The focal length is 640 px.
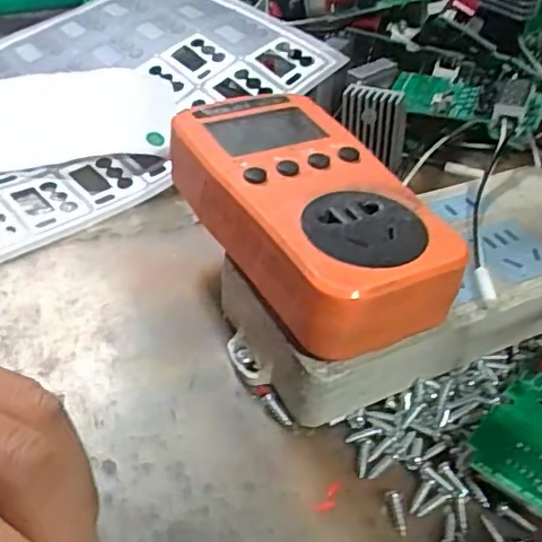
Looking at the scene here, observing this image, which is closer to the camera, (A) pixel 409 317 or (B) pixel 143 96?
(A) pixel 409 317

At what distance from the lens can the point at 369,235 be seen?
0.691 ft

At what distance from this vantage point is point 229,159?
9.31 inches

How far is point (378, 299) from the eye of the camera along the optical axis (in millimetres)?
192

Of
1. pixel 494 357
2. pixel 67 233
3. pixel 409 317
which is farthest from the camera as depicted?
pixel 67 233

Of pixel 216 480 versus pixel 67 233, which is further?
pixel 67 233

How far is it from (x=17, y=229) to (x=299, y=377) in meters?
0.159

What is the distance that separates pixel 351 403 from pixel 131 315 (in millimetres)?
98

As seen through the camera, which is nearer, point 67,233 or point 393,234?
point 393,234

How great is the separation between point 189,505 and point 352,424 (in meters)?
0.067

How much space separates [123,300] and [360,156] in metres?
0.115

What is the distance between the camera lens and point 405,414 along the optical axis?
238mm

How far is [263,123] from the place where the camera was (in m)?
0.262

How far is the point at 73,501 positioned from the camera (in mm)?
153

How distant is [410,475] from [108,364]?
11.9 cm

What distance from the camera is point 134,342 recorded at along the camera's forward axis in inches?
10.03

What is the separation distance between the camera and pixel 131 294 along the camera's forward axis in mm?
273

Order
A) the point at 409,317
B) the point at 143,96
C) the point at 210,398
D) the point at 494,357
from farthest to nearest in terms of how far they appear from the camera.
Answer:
the point at 143,96 → the point at 494,357 → the point at 210,398 → the point at 409,317

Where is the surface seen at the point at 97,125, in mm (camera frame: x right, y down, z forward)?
(-100, -84, 368)

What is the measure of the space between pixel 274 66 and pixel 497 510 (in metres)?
0.258

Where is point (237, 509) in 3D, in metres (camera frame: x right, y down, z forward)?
(-0.011, 0.078, 0.208)

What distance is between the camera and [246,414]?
235 mm

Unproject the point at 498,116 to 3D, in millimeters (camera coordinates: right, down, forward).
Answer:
(112, -76, 318)
